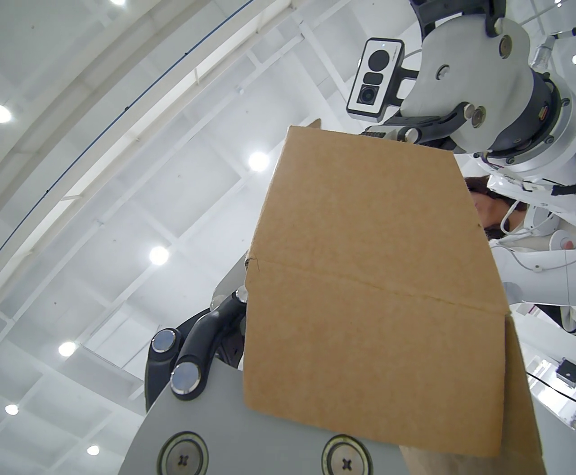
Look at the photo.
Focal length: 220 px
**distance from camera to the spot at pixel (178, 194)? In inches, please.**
about 111.7 in

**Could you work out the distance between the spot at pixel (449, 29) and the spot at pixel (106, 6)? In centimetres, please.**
about 334.4 cm

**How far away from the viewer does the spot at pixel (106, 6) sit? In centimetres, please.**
about 193.4 cm

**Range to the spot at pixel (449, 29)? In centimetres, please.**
about 10.4 cm

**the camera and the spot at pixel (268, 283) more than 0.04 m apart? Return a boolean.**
true

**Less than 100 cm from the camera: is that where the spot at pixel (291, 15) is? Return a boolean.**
false

